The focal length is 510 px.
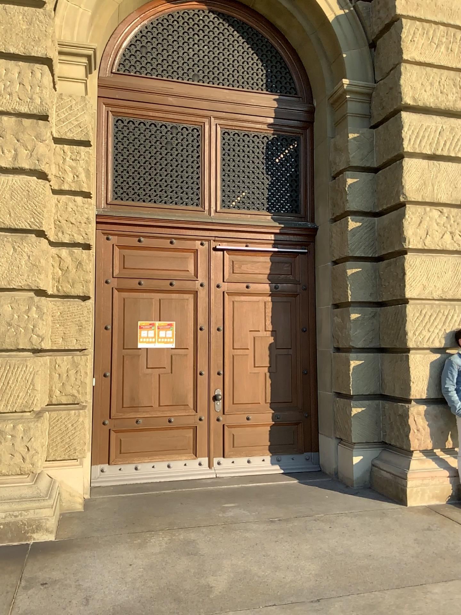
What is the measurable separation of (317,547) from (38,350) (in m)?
2.80

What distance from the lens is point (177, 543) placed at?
3.90 meters

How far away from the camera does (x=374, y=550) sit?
3.76 m

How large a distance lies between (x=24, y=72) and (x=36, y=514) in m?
3.76

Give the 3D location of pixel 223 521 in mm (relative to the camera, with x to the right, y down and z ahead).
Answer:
(-53, 1894, 4379)

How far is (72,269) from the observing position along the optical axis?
496 centimetres

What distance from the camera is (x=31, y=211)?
4.49 m

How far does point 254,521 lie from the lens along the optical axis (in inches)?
173

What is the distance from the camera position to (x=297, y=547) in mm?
3818

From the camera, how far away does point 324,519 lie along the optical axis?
4461 mm

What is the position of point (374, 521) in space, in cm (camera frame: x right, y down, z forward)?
(125, 190, 440)

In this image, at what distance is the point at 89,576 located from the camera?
132 inches

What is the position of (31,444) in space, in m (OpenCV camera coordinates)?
(-1.69, 1.22, 4.35)

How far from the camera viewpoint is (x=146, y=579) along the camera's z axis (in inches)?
130
